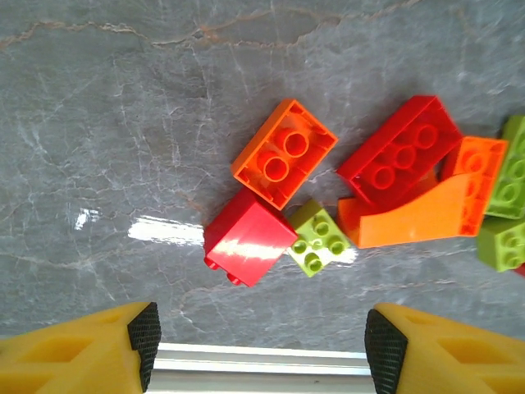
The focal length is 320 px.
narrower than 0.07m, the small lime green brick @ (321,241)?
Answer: yes
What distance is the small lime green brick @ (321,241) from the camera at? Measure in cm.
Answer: Maybe 18.6cm.
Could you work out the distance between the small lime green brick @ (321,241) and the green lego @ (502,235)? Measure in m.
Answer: The distance is about 0.128m.
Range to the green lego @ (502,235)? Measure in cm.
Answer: Approximately 21.2cm.
